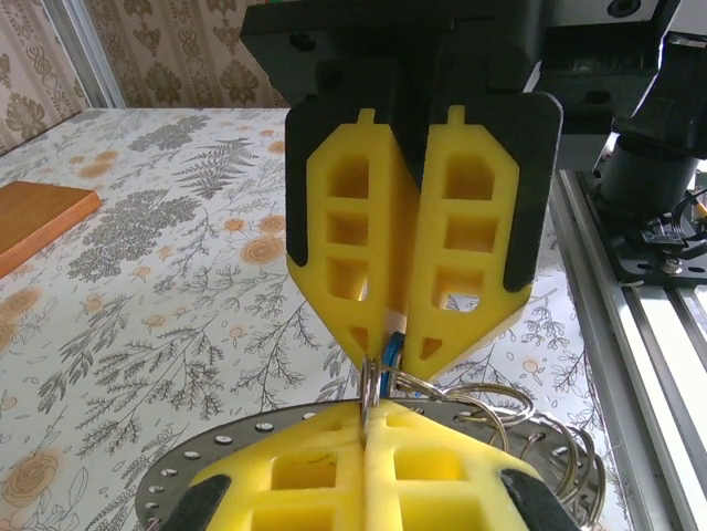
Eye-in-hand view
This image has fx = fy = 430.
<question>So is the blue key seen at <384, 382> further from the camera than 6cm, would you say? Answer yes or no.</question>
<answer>Yes</answer>
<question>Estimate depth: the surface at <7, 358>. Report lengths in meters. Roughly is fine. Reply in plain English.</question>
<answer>Along the camera's viewing axis, the surface at <7, 358> is 0.31m out.</answer>
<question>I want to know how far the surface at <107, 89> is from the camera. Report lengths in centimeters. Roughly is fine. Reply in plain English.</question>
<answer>The surface at <107, 89> appears at a camera distance of 75cm.</answer>
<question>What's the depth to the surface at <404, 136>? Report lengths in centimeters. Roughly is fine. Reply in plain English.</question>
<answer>The surface at <404, 136> is at a depth of 10cm.</answer>
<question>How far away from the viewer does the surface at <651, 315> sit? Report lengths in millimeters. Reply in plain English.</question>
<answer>The surface at <651, 315> appears at a camera distance of 299mm.</answer>
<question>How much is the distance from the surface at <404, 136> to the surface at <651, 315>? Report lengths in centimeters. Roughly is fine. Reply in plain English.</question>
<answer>The Euclidean distance from the surface at <404, 136> to the surface at <651, 315> measures 28cm.</answer>
